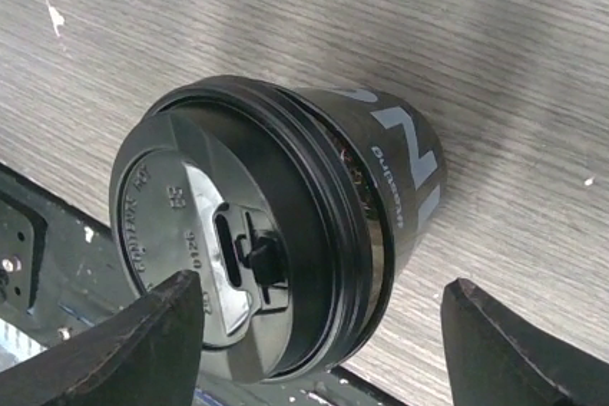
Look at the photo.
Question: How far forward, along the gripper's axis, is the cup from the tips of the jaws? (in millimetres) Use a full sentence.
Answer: The forward offset of the cup from the gripper's fingertips along the approach axis is 11mm.

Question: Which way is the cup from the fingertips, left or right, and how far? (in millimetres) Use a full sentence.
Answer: The TCP must translate sideways to align with the cup, by 13mm left.

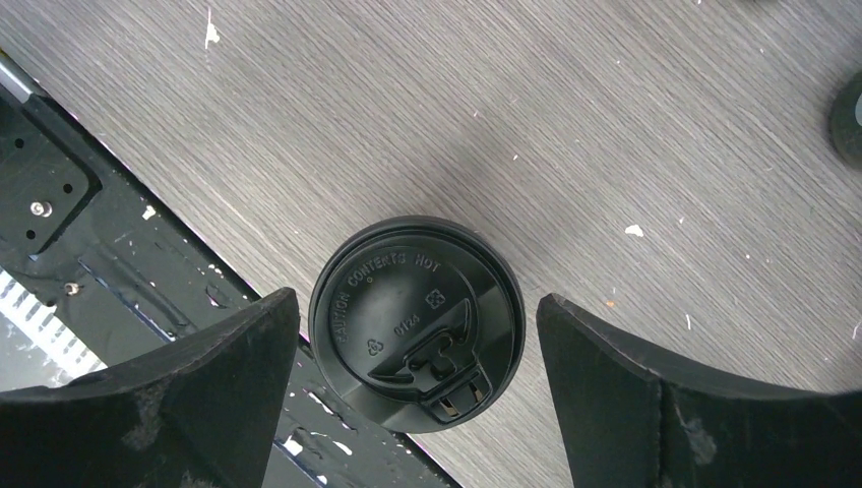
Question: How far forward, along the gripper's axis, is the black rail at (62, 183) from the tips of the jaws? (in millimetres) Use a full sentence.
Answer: The forward offset of the black rail at (62, 183) from the gripper's fingertips along the approach axis is 125mm.

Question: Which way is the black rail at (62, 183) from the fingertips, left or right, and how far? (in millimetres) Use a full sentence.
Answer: The TCP must translate sideways to align with the black rail at (62, 183), by 224mm left.

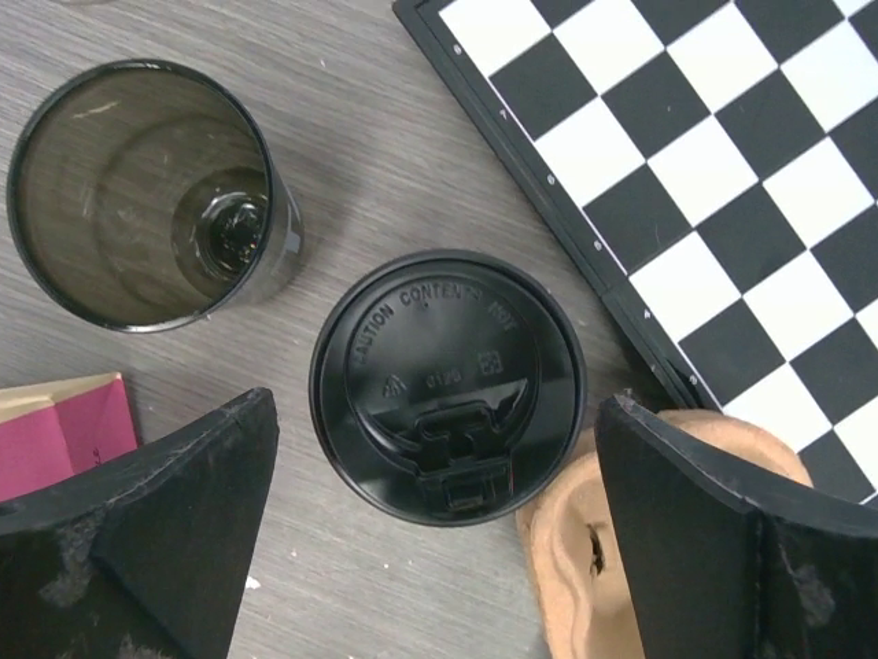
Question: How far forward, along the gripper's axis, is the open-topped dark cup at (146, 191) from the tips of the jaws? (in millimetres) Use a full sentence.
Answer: The forward offset of the open-topped dark cup at (146, 191) from the gripper's fingertips along the approach axis is 123mm.

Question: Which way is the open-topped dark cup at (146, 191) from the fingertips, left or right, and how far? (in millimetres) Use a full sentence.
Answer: The TCP must translate sideways to align with the open-topped dark cup at (146, 191), by 122mm left.

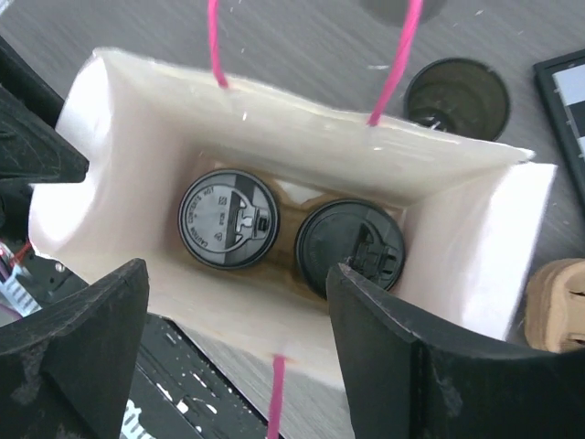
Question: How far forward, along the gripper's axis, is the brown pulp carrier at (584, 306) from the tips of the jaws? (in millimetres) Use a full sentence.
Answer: The forward offset of the brown pulp carrier at (584, 306) from the gripper's fingertips along the approach axis is 94mm.

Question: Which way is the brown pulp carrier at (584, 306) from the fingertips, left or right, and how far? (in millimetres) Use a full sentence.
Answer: The TCP must translate sideways to align with the brown pulp carrier at (584, 306), by 324mm right.

